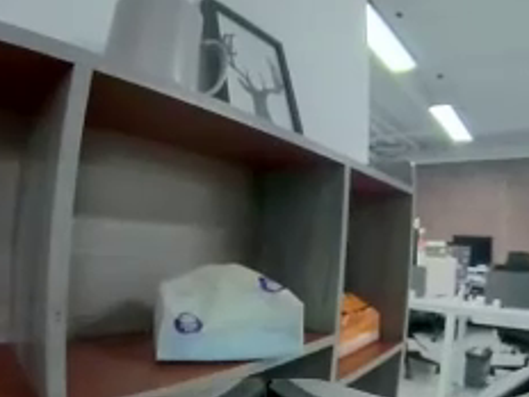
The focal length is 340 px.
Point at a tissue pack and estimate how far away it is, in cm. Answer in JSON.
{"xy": [231, 313], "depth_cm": 28.2}
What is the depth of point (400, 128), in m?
4.324
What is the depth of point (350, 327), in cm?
50.6
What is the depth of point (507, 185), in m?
3.993
